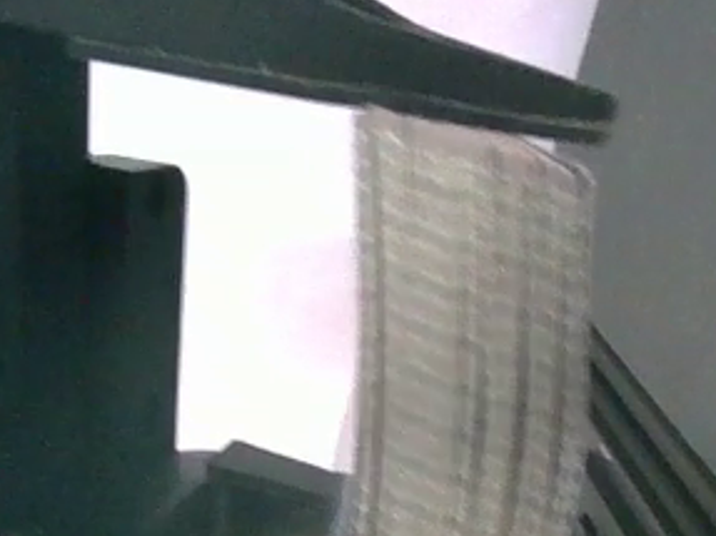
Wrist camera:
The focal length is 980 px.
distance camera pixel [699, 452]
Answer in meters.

About 0.349 meters from the camera.

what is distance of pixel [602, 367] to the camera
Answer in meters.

I'd say 0.429 meters.

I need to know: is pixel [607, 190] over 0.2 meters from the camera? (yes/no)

yes

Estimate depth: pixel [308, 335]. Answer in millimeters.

Estimated at 631 millimeters.

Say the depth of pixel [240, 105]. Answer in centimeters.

Roughly 56.3 centimeters from the viewpoint.

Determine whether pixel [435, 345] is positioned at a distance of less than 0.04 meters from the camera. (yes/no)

no

